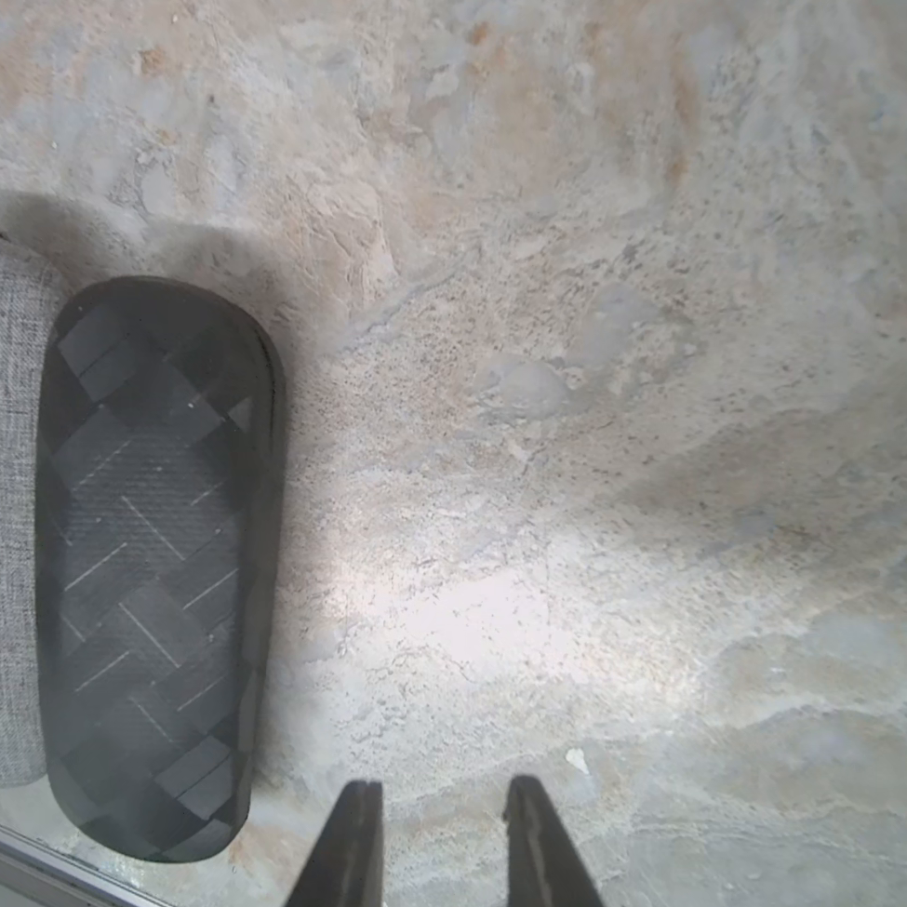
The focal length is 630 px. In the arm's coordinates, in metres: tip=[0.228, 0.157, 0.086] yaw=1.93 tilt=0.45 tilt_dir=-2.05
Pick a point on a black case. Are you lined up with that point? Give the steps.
Black case: pixel (156, 564)
Going straight down, the gripper lands at: (532, 607)
Offset right in the image ~ -0.088 m
Offset up in the image ~ 0.012 m
Image right, in the arm's axes = (cos(yaw), sin(yaw)) = (cos(1.93), sin(1.93)) = (-0.352, 0.936)
Image up, in the arm's axes = (-sin(yaw), cos(yaw)) = (-0.936, -0.352)
Move = offset right * image right + offset up * image up = -0.088 * (-0.352, 0.936) + 0.012 * (-0.936, -0.352) = (0.020, -0.087) m
New position = tip + move = (0.228, 0.157) + (0.020, -0.087) = (0.248, 0.070) m
Distance to move = sqrt(0.020**2 + (-0.087)**2) = 0.089 m
Lined up (within 0.02 m)? 0.089 >= 0.02, so no
